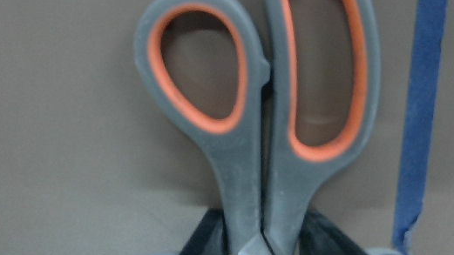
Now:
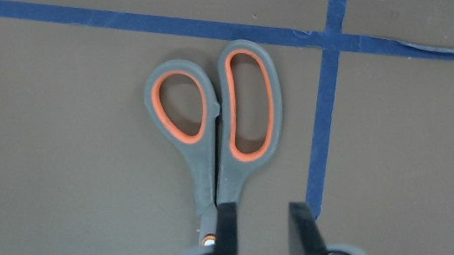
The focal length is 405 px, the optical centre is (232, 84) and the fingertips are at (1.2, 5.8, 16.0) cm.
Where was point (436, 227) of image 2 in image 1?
out of view
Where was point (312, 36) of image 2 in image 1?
out of view
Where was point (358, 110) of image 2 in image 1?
out of view
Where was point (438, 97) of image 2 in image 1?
out of view
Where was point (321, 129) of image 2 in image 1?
[424, 71]
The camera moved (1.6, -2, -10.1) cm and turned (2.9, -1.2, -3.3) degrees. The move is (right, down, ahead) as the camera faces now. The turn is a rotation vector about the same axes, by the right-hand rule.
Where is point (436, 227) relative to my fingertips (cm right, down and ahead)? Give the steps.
Match in image 1: out of view, so can't triangulate
Depth: about 24.0 cm
Right of the camera = (x - centre x) * depth / focal length = (436 - 232) * 24.0 / 405 = 12.1 cm
Down from the camera = (y - centre y) * depth / focal length = (227 - 84) * 24.0 / 405 = 8.5 cm
From the fingertips = (right, down, depth) - fingertips = (12.1, 8.5, 24.0) - (1.2, 5.8, 16.0) = (10.9, 2.7, 8.0) cm
If I closed now, would that point be between the fingertips? no
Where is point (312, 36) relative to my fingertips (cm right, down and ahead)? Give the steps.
Match in image 1: out of view, so can't triangulate
Depth: about 23.2 cm
Right of the camera = (x - centre x) * depth / focal length = (312 - 232) * 23.2 / 405 = 4.6 cm
Down from the camera = (y - centre y) * depth / focal length = (36 - 84) * 23.2 / 405 = -2.7 cm
From the fingertips = (right, down, depth) - fingertips = (4.6, -2.7, 23.2) - (1.2, 5.8, 16.0) = (3.4, -8.5, 7.2) cm
If I closed now, would that point be between the fingertips? no
